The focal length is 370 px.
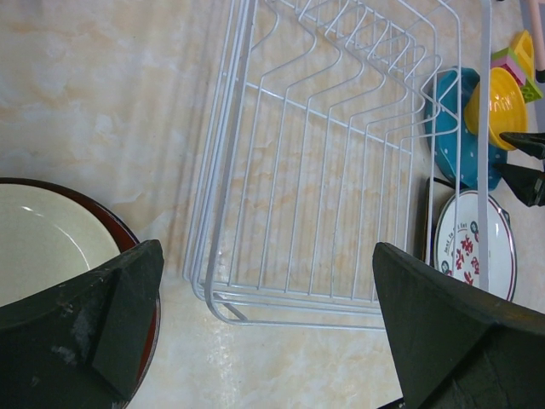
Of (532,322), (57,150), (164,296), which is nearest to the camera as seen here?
(532,322)

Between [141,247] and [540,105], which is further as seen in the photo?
[540,105]

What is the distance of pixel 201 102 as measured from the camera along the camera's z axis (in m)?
0.356

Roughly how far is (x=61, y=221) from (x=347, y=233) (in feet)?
0.984

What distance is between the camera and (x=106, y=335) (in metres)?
0.098

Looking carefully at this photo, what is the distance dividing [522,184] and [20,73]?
0.635 metres

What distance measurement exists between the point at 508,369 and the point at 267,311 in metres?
0.319

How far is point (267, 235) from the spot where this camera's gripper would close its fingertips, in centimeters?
23.1

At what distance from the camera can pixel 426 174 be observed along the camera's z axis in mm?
530

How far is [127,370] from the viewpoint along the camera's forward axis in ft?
0.369

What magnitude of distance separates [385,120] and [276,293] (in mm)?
278

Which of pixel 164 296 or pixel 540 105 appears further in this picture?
pixel 540 105

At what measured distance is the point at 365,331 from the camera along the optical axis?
0.438 meters

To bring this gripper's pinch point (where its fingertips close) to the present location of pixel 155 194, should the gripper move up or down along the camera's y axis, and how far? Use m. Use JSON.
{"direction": "up", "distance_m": 0.028}

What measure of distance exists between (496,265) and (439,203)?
156 millimetres

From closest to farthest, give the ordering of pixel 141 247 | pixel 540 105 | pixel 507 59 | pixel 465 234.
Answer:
pixel 141 247 < pixel 465 234 < pixel 507 59 < pixel 540 105

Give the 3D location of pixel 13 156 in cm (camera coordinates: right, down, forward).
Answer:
(-19.5, -3.6, 26.9)

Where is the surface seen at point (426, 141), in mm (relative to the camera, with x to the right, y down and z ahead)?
(223, -91, 538)

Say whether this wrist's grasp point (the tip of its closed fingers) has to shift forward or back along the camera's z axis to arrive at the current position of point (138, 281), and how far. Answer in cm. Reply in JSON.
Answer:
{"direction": "back", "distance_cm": 2.7}

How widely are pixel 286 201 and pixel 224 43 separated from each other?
175 mm

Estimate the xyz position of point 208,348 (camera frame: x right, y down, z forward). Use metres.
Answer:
(-0.059, 0.131, 0.333)

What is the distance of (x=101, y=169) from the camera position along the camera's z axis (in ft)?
0.990

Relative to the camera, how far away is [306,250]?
1.326 feet

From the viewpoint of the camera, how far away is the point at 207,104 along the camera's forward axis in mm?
360

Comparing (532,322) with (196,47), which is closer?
(532,322)

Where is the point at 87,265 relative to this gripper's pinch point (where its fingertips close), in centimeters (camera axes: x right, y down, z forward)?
(-13.7, 2.7, 12.5)

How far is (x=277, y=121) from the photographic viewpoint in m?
0.402
